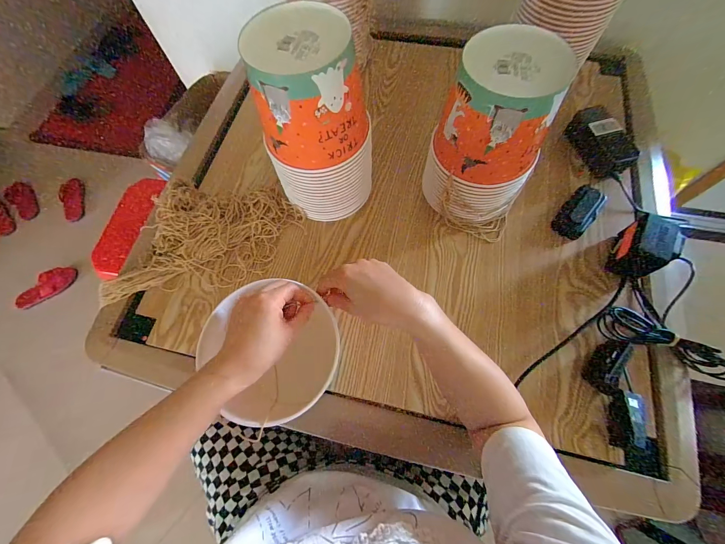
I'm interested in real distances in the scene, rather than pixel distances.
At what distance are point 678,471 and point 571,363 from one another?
17.0cm

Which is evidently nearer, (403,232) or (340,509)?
(340,509)

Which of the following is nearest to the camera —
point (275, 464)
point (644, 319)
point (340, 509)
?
point (340, 509)

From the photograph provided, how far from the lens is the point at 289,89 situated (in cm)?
34.0

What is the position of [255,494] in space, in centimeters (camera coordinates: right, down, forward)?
(-17.7, 36.8, 51.0)

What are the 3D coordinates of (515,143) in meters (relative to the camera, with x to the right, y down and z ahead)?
(0.195, -0.165, 0.394)

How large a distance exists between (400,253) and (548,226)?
0.863ft

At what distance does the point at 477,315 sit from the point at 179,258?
19.98 inches

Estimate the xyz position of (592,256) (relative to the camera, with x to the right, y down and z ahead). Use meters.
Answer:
(0.382, -0.026, 0.514)

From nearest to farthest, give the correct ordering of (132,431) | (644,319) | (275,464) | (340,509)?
(132,431), (340,509), (644,319), (275,464)

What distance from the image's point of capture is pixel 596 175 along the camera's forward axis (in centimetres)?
57.8

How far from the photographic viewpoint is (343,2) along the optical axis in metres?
0.582

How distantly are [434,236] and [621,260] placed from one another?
0.291 meters

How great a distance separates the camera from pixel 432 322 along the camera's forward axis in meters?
0.317

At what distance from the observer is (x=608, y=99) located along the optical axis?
651 mm

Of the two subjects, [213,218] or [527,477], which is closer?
[527,477]

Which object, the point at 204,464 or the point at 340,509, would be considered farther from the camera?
the point at 204,464

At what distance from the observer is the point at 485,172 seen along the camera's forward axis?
17.19 inches

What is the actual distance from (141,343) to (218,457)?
24.5cm

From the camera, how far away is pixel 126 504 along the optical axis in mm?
267

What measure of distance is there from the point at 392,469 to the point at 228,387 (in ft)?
1.254

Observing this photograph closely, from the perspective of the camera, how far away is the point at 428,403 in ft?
1.460

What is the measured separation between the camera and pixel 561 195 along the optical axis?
56.2 cm
